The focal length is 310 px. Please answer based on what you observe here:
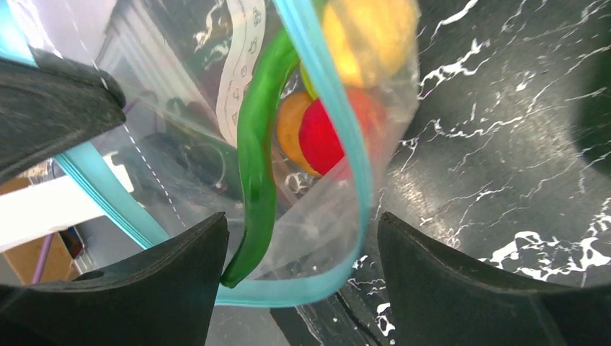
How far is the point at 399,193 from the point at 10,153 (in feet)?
1.105

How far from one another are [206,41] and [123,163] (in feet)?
0.709

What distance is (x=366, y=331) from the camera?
0.416m

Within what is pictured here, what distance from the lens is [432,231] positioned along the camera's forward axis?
0.353 meters

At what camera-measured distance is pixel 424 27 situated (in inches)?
12.67

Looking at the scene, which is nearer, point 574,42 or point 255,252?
point 255,252

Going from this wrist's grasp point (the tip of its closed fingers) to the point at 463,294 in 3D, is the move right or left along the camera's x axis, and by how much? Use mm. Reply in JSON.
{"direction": "right", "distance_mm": 36}

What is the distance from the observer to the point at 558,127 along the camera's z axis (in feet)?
0.937

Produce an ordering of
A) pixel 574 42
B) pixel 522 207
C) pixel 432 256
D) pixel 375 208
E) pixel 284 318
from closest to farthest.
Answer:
pixel 432 256
pixel 574 42
pixel 522 207
pixel 375 208
pixel 284 318

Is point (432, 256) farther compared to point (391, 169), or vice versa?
point (391, 169)

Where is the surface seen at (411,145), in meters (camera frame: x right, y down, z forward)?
(0.118, -0.034, 0.349)

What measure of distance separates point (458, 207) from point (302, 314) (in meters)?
0.269

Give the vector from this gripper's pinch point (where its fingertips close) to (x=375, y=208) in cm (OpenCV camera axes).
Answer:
(8.6, 2.0, 23.0)

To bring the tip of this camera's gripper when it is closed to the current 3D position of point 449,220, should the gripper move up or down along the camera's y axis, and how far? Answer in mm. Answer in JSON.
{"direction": "down", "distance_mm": 30}

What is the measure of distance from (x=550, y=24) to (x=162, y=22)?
507 millimetres

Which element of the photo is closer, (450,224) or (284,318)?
(450,224)

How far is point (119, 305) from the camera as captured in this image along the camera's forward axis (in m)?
0.063

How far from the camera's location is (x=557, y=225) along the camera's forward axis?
0.299 m

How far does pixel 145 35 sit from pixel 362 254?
0.487m

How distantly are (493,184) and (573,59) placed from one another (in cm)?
12.9

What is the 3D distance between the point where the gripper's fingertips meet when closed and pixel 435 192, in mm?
244

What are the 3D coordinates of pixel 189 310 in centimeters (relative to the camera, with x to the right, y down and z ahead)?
(-3.8, 4.3, 10.1)

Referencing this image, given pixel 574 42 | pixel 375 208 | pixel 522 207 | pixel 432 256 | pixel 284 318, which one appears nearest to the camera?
pixel 432 256

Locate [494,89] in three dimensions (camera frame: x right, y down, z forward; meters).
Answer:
(0.185, -0.085, 0.303)

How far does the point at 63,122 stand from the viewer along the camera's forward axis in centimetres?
9.4

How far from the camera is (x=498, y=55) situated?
29.7 cm

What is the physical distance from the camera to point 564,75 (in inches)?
10.91
